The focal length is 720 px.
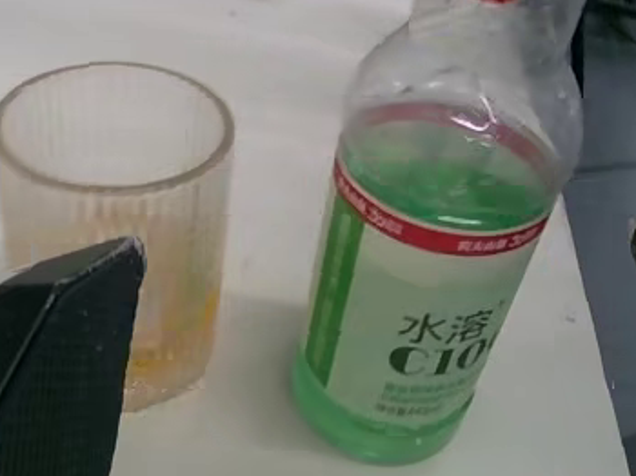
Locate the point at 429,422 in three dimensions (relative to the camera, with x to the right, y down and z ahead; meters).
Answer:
(0.035, 0.058, 0.232)

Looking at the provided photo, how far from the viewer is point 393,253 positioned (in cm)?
18.9

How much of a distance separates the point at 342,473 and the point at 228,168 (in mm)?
106

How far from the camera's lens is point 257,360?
26.6 centimetres

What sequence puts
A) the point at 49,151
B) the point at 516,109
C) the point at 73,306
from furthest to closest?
the point at 49,151, the point at 516,109, the point at 73,306

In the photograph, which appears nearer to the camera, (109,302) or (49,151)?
(109,302)

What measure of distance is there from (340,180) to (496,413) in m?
0.117

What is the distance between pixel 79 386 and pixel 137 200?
11.1cm

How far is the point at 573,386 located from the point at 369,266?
0.410ft

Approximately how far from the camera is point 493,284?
7.74 inches

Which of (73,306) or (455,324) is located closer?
(73,306)

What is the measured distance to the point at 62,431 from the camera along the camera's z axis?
0.073 meters

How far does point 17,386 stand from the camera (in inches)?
2.54

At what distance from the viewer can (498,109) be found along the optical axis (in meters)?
0.168

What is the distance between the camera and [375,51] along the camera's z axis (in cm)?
18.2

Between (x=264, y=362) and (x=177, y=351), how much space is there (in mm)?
43

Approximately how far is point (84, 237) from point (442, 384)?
113 mm

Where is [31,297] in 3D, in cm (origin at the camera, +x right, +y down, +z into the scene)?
(-2.9, 0.6, 7.4)

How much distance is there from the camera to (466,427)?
0.836 ft

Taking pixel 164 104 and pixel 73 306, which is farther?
pixel 164 104

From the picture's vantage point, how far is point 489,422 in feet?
0.844

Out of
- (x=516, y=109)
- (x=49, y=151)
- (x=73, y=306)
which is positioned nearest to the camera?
(x=73, y=306)

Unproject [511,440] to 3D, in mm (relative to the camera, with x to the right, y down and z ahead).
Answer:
(67, 70, 253)
